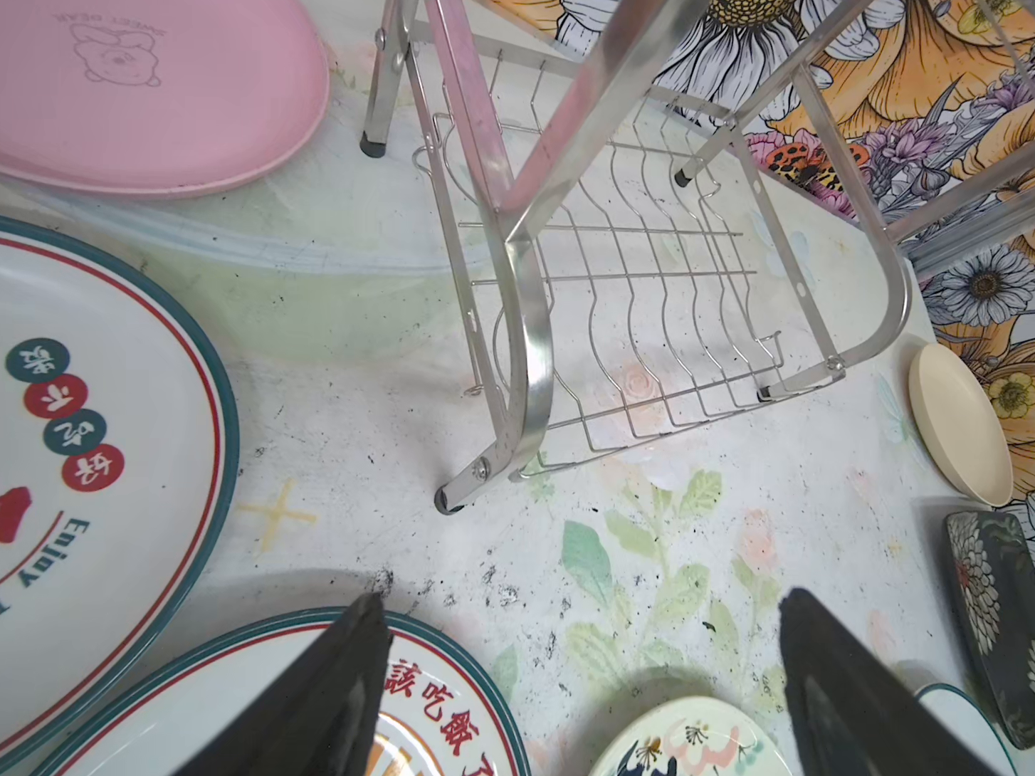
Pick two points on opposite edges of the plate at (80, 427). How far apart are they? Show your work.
True size ≈ 17.3 cm
Opposite edges: (79, 242), (79, 712)
Size in the image = 712 − 242 = 470 px
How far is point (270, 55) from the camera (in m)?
0.304
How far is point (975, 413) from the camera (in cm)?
64.2
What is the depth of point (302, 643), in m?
0.204
